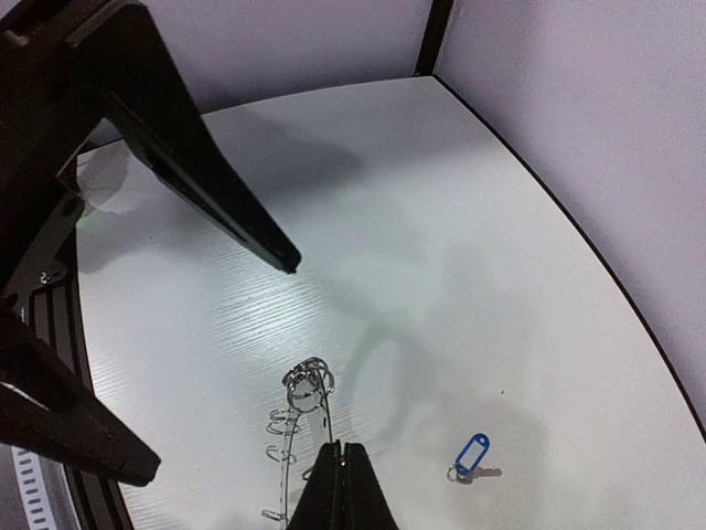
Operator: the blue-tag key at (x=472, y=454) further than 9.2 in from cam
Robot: Yes.
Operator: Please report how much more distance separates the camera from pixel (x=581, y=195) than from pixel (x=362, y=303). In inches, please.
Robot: ~4.7 in.
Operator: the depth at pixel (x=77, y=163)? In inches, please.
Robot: ~19.3 in.
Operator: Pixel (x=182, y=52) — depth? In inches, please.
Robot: ~20.1 in.
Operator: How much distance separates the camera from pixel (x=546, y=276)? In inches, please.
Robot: ~18.7 in.
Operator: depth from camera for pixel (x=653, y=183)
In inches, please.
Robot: ~16.1 in.
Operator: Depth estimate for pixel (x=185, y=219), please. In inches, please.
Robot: ~18.0 in.
